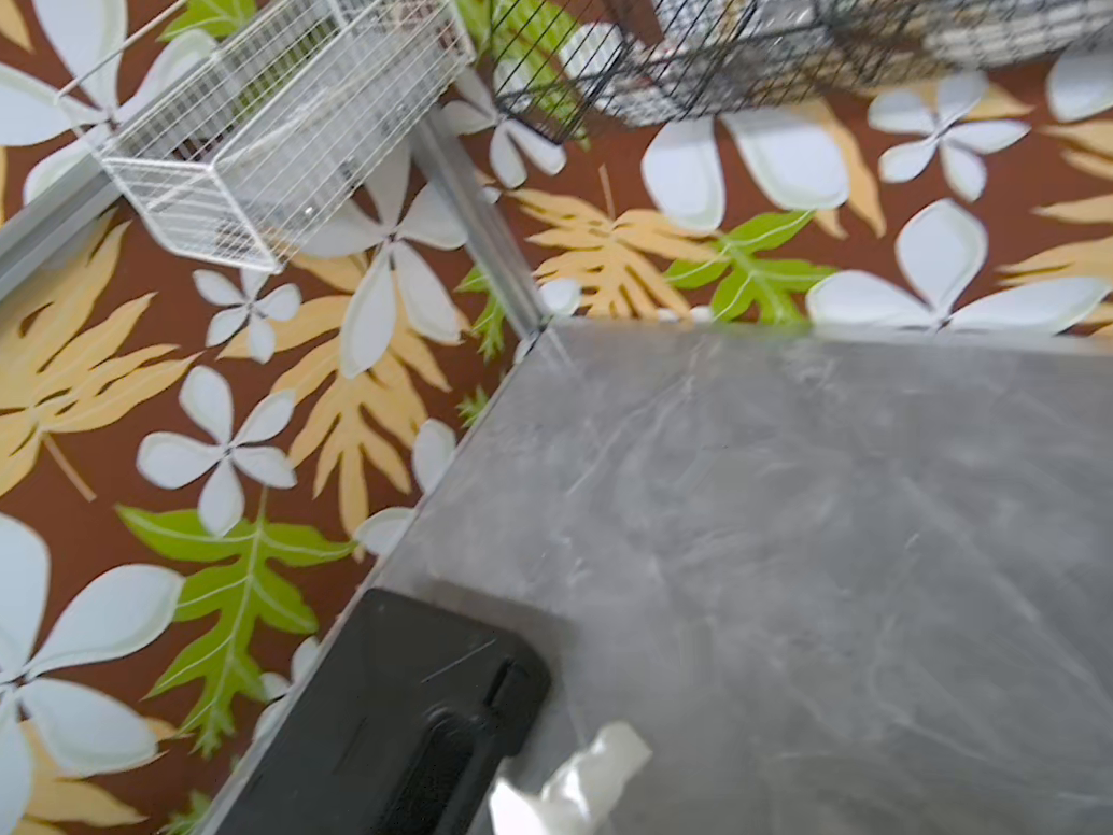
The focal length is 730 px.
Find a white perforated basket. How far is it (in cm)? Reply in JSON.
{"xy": [243, 156], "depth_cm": 47.9}
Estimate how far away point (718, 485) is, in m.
0.62
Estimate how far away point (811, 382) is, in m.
0.64
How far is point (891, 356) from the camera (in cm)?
61.4
